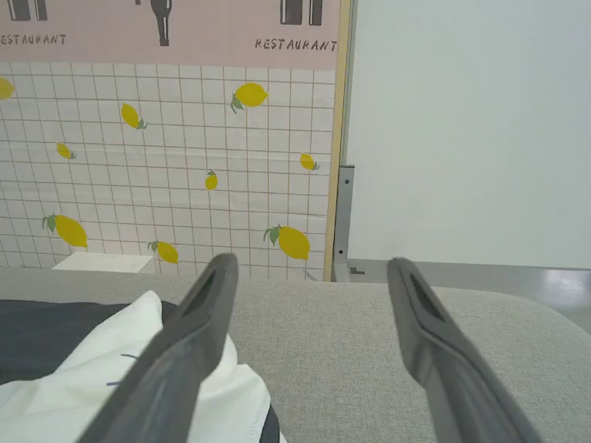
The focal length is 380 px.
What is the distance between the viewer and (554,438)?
260mm

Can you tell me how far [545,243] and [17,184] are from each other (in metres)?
1.512

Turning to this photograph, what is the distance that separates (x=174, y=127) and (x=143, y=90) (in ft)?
0.343

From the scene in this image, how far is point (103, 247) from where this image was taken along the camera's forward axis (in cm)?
102.9

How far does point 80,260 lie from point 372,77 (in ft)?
2.999

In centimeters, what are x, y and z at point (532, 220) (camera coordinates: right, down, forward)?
(70.8, -0.3, 112.6)

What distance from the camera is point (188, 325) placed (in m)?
0.081

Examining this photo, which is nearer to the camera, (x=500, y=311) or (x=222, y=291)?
(x=222, y=291)

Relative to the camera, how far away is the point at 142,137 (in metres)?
0.916

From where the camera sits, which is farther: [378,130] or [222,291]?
[378,130]

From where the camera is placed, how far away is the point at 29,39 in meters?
0.850

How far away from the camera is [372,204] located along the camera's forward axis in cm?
113.6

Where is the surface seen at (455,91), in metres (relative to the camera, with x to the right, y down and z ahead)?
(0.426, -0.345, 1.012)

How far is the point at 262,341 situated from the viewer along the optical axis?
0.352 metres

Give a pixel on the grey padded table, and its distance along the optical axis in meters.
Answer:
(575, 398), 0.297 meters

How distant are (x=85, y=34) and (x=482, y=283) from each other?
1.308 m

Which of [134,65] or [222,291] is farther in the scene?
[134,65]

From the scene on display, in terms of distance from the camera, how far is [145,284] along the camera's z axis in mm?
456
